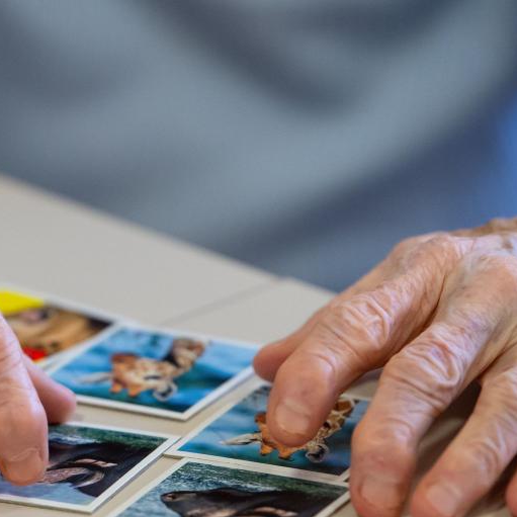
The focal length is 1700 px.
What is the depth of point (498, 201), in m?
0.667
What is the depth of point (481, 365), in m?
0.486
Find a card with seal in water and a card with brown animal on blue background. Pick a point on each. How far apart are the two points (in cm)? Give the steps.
Card with seal in water: at (225, 511), depth ≈ 47.1 cm
Card with brown animal on blue background: at (154, 369), depth ≈ 56.8 cm
Difference in the image plane ≈ 4.0 cm
Depth difference = 56.8 − 47.1 = 9.7 cm
Distance = √(difference in the image plane² + depth difference²) = √(4.0² + 9.7²) = 10.5 cm
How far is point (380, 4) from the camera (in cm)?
67.2
